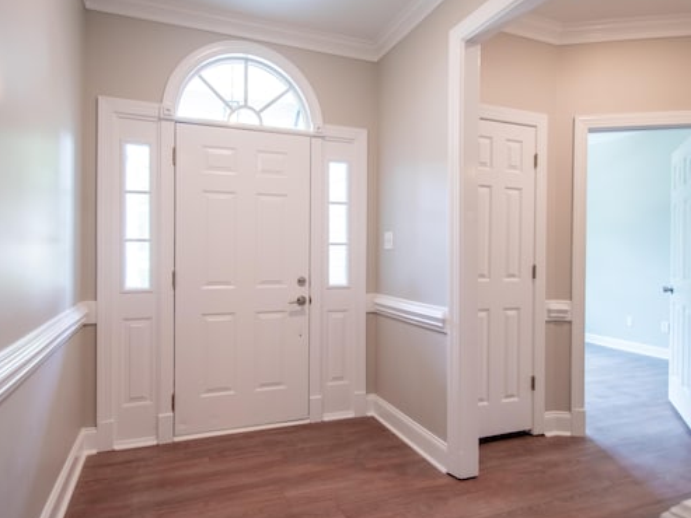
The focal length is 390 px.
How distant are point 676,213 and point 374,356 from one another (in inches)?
107

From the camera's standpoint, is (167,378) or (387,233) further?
(387,233)

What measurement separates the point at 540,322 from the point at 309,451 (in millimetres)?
1738

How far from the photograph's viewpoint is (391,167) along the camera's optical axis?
284cm

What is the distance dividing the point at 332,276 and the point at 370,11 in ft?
5.85

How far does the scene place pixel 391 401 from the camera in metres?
2.80

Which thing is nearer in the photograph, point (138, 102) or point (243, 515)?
point (243, 515)

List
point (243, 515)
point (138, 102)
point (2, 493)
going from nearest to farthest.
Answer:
1. point (2, 493)
2. point (243, 515)
3. point (138, 102)

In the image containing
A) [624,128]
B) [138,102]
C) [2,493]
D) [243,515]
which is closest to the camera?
[2,493]

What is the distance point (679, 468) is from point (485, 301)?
53.6 inches

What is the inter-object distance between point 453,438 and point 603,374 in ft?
9.84

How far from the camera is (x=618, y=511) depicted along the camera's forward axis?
1.95 meters

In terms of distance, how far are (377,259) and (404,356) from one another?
2.44ft

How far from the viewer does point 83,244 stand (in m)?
2.17

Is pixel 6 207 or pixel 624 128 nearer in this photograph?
pixel 6 207

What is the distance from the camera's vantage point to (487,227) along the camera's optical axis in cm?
260

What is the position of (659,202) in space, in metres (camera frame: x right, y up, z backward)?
(3.86, 0.70, -5.23)

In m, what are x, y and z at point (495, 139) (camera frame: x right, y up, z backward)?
(0.95, 0.77, -2.63)

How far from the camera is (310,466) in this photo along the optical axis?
218 cm

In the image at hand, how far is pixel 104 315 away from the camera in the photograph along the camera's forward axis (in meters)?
2.21

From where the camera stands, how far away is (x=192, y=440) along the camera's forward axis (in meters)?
2.41

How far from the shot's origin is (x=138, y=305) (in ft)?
7.59

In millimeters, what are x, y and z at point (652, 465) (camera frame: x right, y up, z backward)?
(1753, -1194, -2407)
